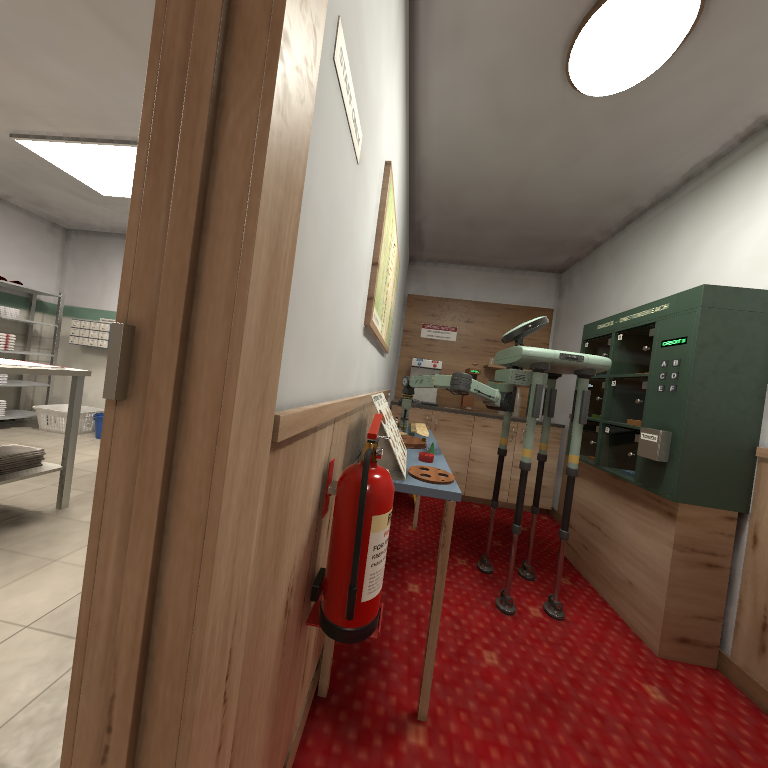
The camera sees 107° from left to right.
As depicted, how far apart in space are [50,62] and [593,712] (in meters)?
3.826

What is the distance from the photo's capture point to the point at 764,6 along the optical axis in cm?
95.7

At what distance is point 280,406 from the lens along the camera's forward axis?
1.417 feet

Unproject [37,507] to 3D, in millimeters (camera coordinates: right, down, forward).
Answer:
(-2154, 768, 1738)

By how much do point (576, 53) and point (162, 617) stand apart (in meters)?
2.025

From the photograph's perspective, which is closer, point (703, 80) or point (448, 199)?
point (703, 80)

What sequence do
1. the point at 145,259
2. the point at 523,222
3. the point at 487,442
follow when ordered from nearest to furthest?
1. the point at 145,259
2. the point at 523,222
3. the point at 487,442

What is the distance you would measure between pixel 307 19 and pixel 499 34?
1.365 m

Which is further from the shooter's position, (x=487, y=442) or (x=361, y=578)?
(x=487, y=442)

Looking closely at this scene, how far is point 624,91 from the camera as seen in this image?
1265 mm

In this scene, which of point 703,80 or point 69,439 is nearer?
point 703,80

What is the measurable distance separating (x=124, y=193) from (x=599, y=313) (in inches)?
172.18

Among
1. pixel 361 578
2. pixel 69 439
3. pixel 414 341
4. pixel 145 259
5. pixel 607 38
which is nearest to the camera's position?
pixel 145 259

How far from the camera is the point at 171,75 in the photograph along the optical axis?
11.81 inches

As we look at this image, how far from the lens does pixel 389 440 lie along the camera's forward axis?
92.8 centimetres

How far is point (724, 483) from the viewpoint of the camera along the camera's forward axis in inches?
47.40

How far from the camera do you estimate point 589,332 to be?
197.2 centimetres

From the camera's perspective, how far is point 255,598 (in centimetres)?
41.3

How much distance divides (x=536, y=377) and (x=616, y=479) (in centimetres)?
83.9

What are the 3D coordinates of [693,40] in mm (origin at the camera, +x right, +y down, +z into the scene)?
(1180, -1309, 1066)

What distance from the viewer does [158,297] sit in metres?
0.300

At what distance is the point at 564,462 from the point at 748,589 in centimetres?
141.7

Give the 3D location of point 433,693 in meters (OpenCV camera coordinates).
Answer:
(0.173, 1.080, 0.976)
